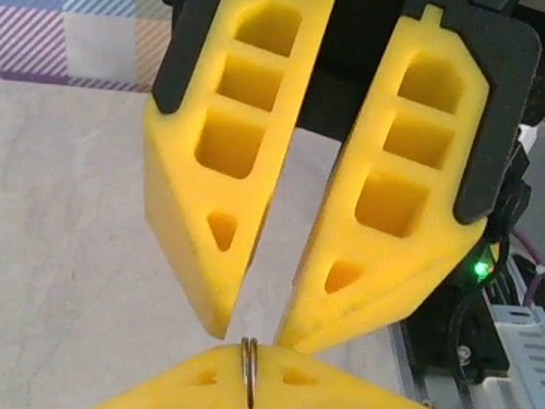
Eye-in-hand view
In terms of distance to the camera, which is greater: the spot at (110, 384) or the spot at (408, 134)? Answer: The spot at (110, 384)
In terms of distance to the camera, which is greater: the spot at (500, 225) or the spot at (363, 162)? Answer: The spot at (500, 225)
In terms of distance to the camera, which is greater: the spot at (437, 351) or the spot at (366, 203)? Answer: The spot at (437, 351)
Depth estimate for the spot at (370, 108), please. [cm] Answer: 10.1 centimetres
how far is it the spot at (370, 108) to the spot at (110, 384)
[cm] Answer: 33.9 centimetres
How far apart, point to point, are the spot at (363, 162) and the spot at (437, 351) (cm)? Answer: 36.6 centimetres
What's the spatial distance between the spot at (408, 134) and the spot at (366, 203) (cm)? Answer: 1.4 centimetres
